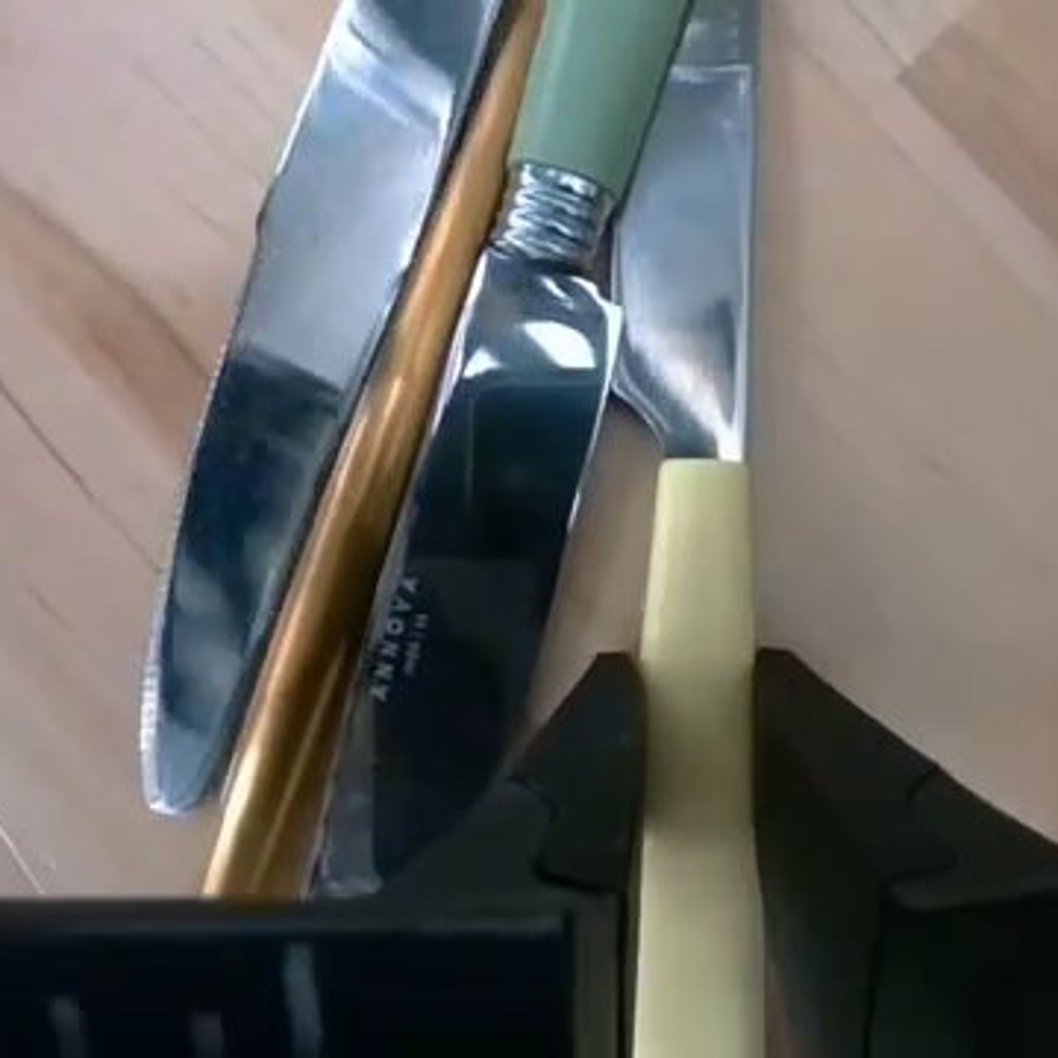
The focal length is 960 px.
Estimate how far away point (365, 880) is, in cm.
10.3
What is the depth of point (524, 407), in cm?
10.0
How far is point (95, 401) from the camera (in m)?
0.106
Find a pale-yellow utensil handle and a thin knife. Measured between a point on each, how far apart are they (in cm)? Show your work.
Pale-yellow utensil handle: at (697, 927), depth ≈ 9.2 cm
Thin knife: at (404, 54), depth ≈ 10.0 cm
Gap across the image ≈ 9.4 cm
Depth gap = 10.0 − 9.2 = 0.8 cm
Total distance = √(gap across the image² + depth gap²) = √(9.4² + 0.8²) = 9.4 cm
